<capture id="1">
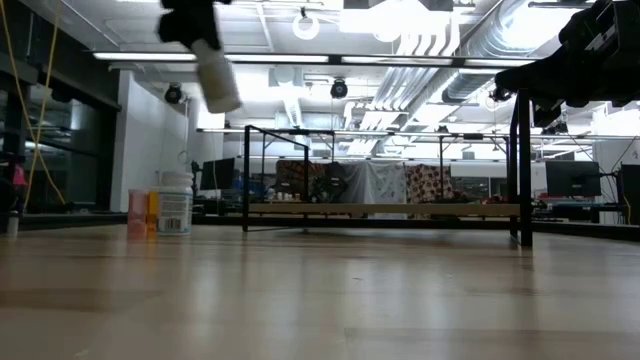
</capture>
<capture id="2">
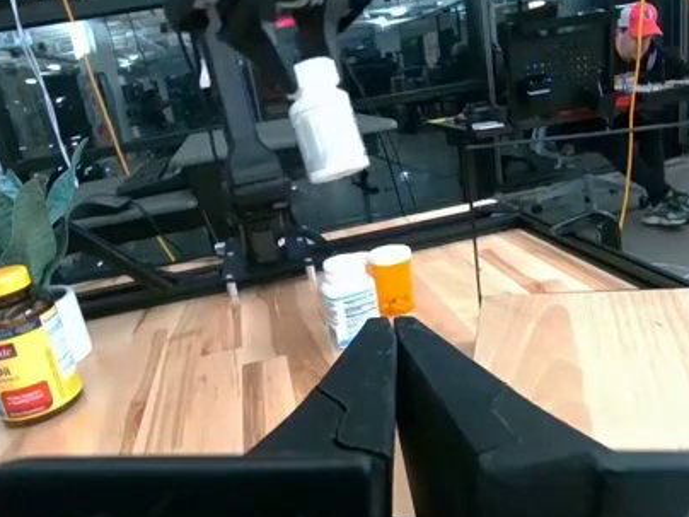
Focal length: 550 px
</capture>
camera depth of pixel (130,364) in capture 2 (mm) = 574
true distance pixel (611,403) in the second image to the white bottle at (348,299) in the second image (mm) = 254
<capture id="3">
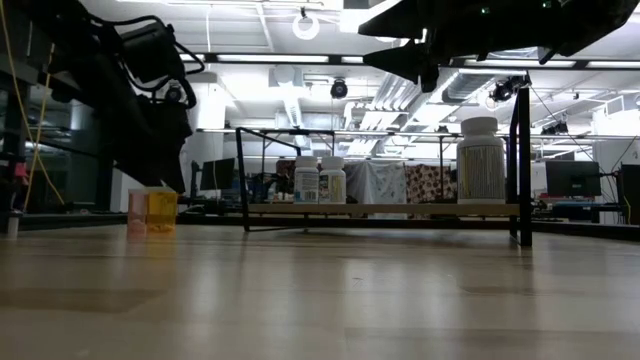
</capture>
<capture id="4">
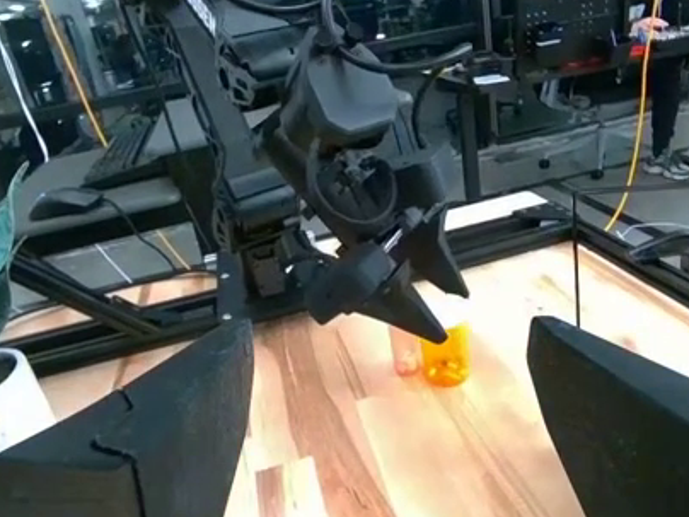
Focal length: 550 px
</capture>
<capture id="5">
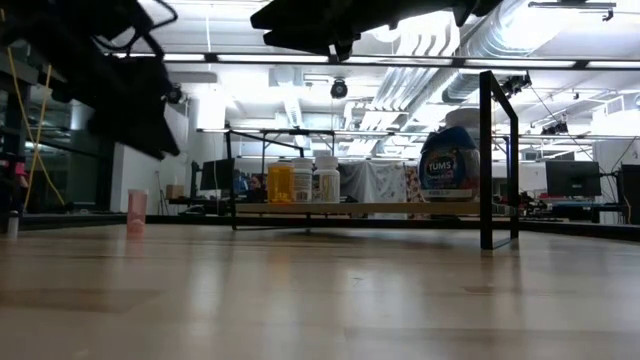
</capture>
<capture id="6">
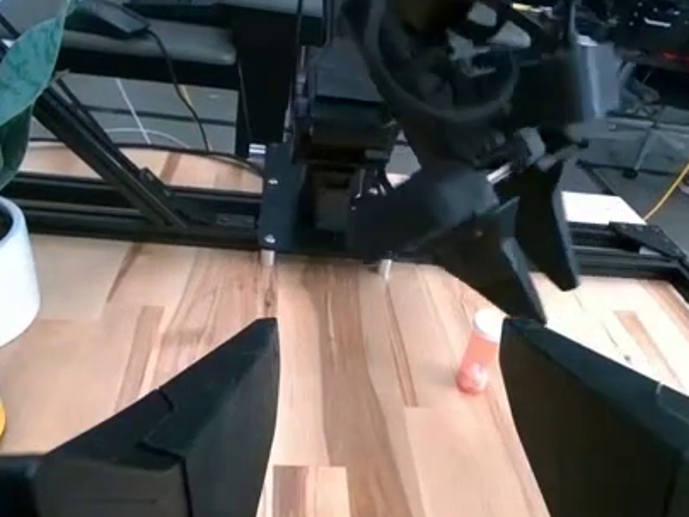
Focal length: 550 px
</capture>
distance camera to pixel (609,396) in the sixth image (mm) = 71
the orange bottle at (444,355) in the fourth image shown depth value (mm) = 445
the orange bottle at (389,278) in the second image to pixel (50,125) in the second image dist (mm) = 3367
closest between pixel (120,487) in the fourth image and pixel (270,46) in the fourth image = pixel (120,487) in the fourth image
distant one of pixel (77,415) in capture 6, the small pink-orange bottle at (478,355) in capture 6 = small pink-orange bottle at (478,355) in capture 6
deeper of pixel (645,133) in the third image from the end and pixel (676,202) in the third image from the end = pixel (645,133) in the third image from the end
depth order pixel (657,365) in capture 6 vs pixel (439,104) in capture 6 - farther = pixel (657,365) in capture 6
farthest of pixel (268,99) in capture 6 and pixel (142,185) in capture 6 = pixel (268,99) in capture 6
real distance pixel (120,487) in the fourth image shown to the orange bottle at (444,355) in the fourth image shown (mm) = 406
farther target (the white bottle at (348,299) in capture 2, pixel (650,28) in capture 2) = pixel (650,28) in capture 2
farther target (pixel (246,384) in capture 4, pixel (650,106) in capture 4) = pixel (650,106) in capture 4
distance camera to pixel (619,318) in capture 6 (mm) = 496
